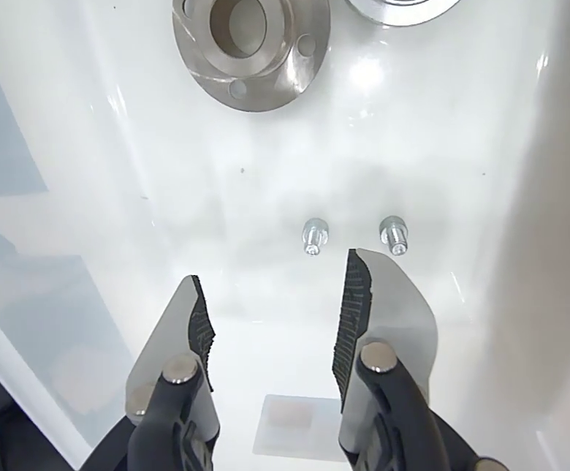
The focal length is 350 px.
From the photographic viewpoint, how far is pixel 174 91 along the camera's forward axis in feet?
0.510

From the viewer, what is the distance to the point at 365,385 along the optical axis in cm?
7.8

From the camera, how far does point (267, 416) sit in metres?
0.153

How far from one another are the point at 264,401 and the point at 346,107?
13.6 cm

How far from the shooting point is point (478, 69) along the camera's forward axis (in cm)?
13.2

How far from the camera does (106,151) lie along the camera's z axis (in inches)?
6.77

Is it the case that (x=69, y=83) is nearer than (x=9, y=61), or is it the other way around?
(x=9, y=61)

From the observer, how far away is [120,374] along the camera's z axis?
159mm

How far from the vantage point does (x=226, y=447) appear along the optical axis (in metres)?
0.142

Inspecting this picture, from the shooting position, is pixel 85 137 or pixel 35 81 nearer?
pixel 35 81

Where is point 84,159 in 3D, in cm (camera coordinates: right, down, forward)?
(-8.8, -3.2, 16.0)

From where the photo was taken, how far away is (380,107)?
0.144m

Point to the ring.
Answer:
(412,12)

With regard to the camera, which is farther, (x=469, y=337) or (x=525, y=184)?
(x=469, y=337)

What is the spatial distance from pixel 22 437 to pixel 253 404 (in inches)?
36.34

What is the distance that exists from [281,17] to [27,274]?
0.374ft

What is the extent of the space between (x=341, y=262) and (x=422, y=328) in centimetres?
9.2

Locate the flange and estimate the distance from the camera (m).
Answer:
(251, 31), 0.137 m

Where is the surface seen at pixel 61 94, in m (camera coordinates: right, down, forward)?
(-0.090, -0.055, 0.150)
